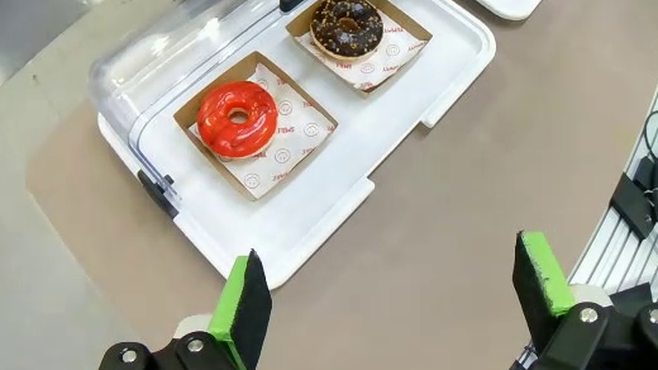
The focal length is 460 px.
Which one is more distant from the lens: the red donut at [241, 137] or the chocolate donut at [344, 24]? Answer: The chocolate donut.
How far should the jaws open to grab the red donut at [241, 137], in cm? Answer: 8.8 cm.
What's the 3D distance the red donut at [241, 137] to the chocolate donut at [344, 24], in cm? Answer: 19.7 cm.
